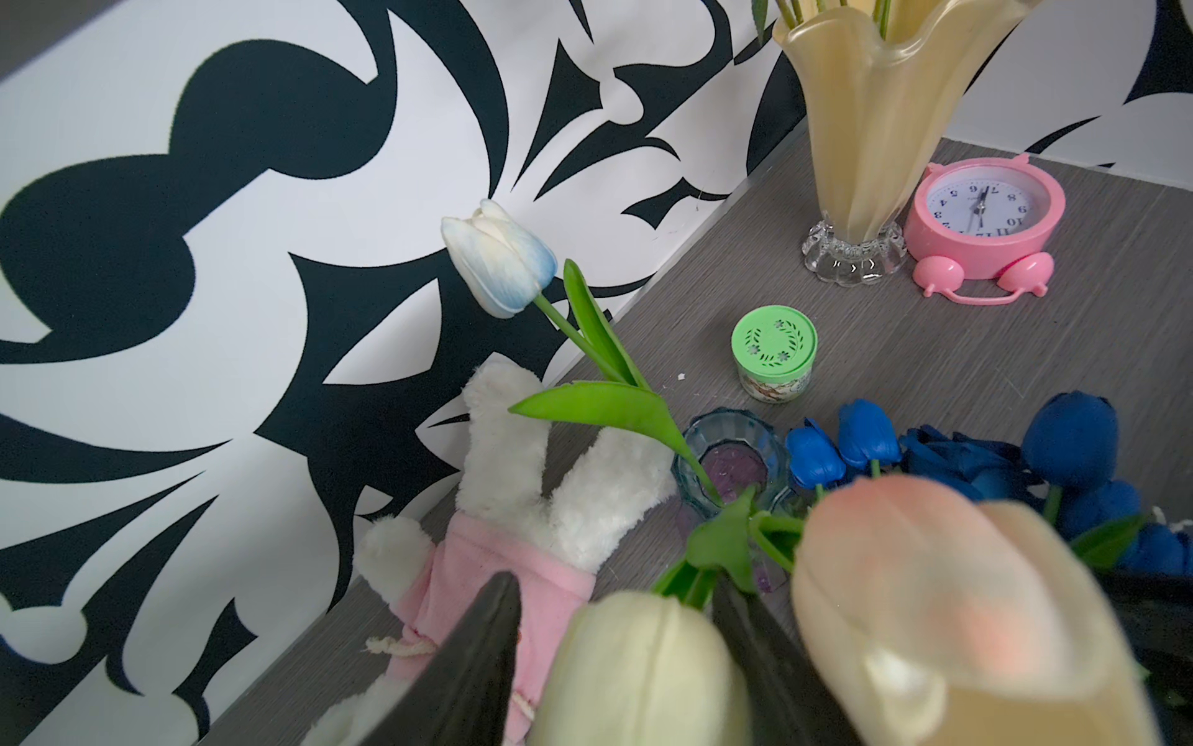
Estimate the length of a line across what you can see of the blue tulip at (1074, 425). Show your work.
Real span ~ 4.5 cm
Opposite edges: (1062, 486), (1082, 392)
Span in the image = sqrt((1082 - 1062)**2 + (486 - 392)**2) = 96 px
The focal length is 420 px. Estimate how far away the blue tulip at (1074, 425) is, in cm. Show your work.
Depth = focal length * real span / span in the image = 420 * 4.5 / 96 = 19.7 cm
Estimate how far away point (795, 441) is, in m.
0.29
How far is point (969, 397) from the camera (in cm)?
32.9
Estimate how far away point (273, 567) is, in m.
0.37
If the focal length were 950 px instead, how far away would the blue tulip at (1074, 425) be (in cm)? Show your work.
Depth = focal length * real span / span in the image = 950 * 4.5 / 96 = 44.5 cm
